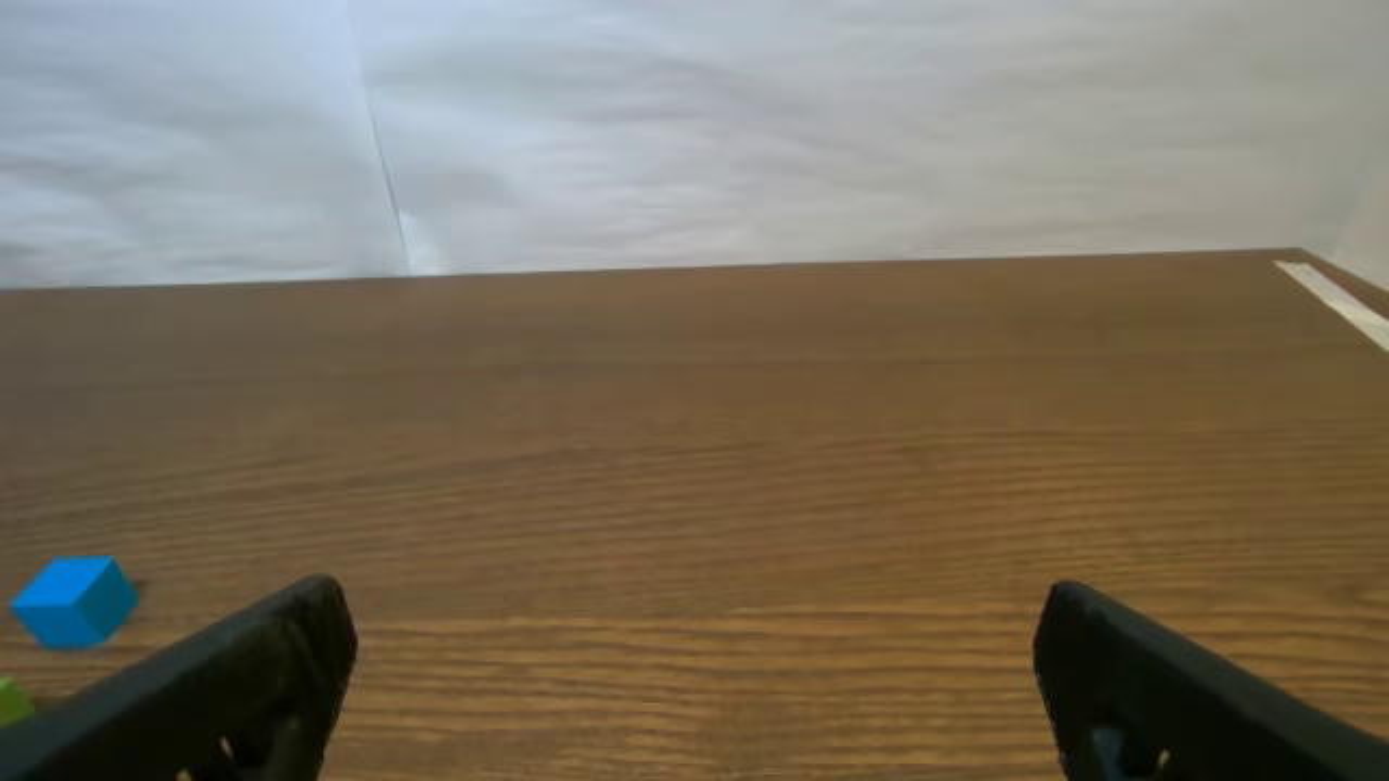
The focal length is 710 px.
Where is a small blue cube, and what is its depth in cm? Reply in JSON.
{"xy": [74, 606], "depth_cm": 29.7}
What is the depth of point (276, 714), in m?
0.09
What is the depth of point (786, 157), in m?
0.60
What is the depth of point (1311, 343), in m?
0.50
